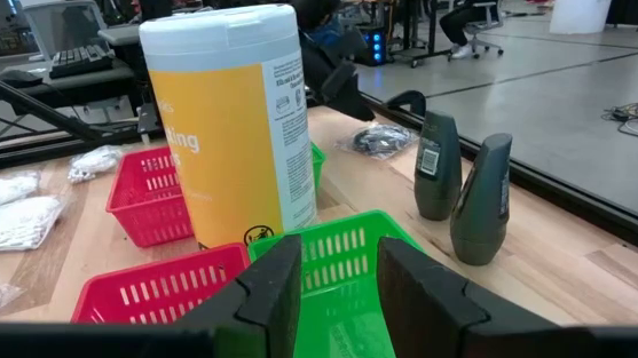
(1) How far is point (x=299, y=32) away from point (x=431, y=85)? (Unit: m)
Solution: 3.877
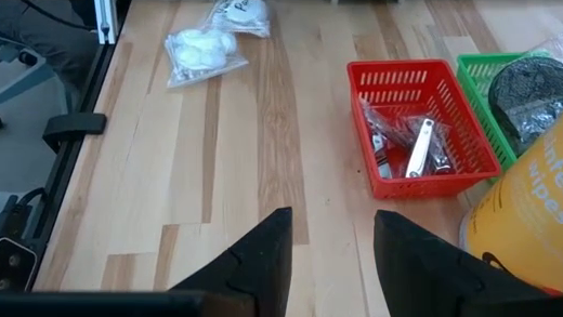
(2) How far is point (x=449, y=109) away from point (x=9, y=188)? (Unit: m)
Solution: 1.503
